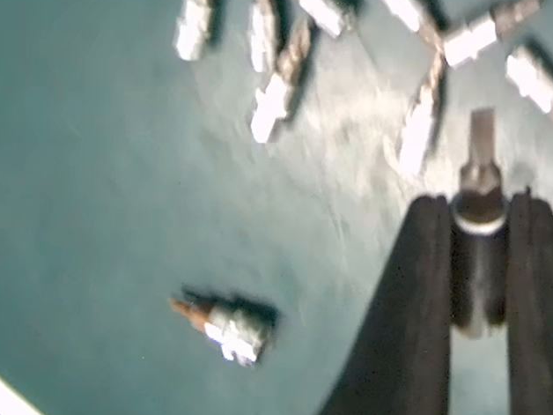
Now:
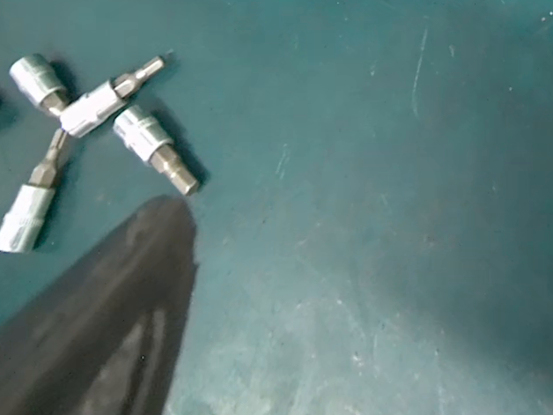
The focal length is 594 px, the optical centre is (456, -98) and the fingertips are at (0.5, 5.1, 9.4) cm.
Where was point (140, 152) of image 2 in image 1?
[540, 103]
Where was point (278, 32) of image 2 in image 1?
out of view
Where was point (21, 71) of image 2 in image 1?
out of view
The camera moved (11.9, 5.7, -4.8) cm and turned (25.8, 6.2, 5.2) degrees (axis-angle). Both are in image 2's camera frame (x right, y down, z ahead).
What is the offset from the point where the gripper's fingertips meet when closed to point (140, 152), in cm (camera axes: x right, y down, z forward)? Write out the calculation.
Same point in image 1: (540, 103)
Lens distortion: small
Corrected for the turn = (540, 103) rotated by (-25.8, -6.2, -5.2) degrees = (528, 470)
Disparity in x = 528 − 140 = 388 px
Pixels from centre = 528 − 456 = 72 px
Depth = (focal length × move right − pixels from centre × move ahead) ÷ disparity = (594 × 11.9 − 72 × (-4.8)) ÷ 388 = (7068.6 − (-345.6)) ÷ 388 = 7414.2 ÷ 388 = 19.1 cm
Right of the camera ≈ -10.2 cm
Down from the camera ≈ 7.5 cm
Offset = (right, down, depth) − fingertips = (-10.2, 7.5, 19.1) − (0.5, 5.1, 9.4) = (-10.7, 2.4, 9.7) cm
Would the fingertips close on that exact spot? no
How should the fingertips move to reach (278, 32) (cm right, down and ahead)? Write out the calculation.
Same point in image 1: out of view, so can't triangulate
Estimated depth ≈ 21.6 cm
Right of the camera ≈ -6.5 cm
Down from the camera ≈ 4.4 cm
Offset = (right, down, depth) − fingertips = (-6.5, 4.4, 21.6) − (0.5, 5.1, 9.4) = (-7.0, -0.7, 12.2) cm
Would the fingertips close on that exact spot? no
